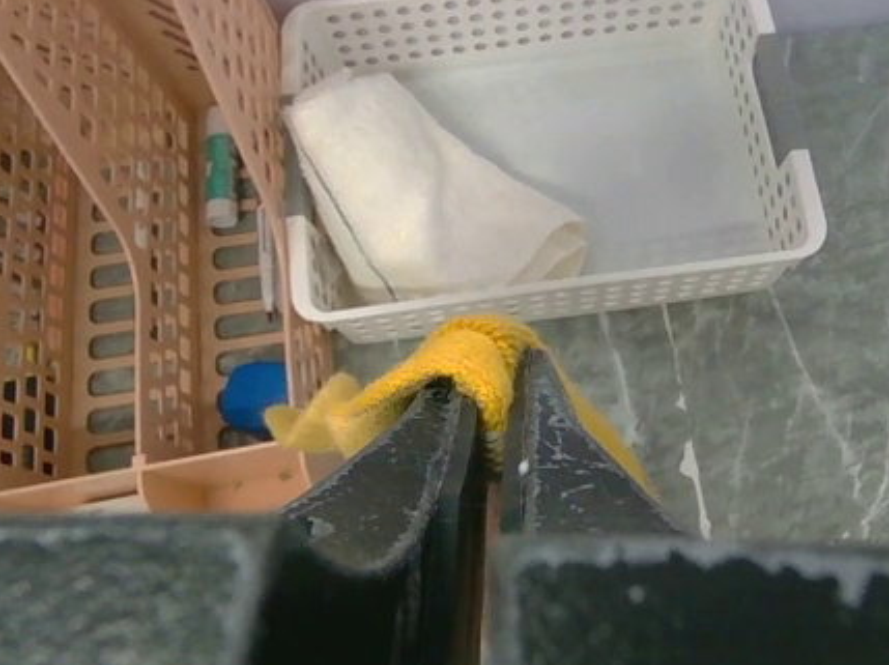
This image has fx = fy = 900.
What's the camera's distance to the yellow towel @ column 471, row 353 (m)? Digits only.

0.128

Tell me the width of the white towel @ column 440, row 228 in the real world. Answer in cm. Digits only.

15.1

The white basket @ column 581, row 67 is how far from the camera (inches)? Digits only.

24.5

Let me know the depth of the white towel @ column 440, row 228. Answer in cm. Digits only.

51.7

